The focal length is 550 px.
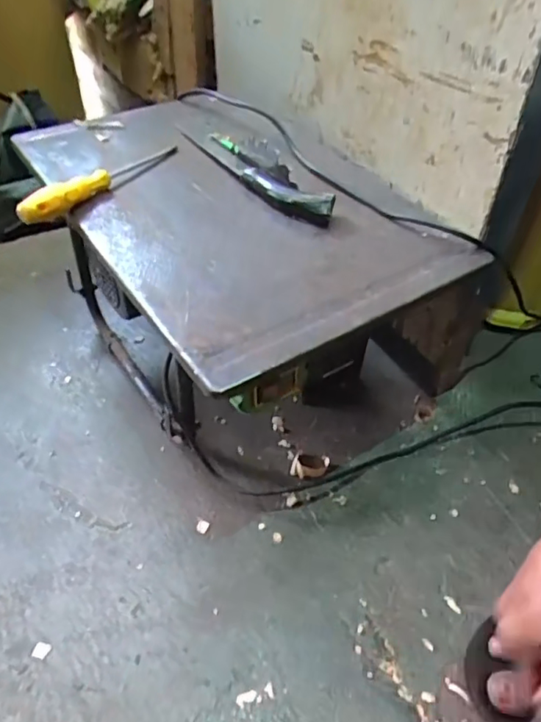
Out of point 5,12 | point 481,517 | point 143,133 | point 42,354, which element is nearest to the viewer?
point 481,517

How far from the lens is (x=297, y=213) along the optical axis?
1.857ft

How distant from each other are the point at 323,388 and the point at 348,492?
0.140 meters

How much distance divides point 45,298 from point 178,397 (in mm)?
377

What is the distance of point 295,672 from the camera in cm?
50.5

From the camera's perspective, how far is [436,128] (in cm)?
53.7

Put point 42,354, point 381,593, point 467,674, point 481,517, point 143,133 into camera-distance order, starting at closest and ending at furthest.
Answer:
point 467,674 → point 381,593 → point 481,517 → point 143,133 → point 42,354

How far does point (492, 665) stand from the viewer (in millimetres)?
494

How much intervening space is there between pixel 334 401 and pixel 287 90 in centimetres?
41.6

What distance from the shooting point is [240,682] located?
49.6 cm

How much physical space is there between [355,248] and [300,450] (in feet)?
0.846

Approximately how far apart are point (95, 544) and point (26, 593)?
76 millimetres

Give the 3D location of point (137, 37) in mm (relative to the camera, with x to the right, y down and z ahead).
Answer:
(-252, -613, 1042)

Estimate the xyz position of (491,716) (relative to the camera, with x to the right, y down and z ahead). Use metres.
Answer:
(0.193, 0.311, 0.481)

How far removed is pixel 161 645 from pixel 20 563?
17.1cm

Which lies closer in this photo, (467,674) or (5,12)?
(467,674)

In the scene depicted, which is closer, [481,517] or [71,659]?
[71,659]

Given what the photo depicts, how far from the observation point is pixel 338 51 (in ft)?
1.957

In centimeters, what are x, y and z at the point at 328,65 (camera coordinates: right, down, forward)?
(6.5, -33.4, 62.1)

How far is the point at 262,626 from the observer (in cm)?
53.0

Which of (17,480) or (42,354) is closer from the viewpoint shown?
(17,480)

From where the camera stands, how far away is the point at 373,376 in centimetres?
73.4

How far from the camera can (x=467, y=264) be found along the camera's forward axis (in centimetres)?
53.7
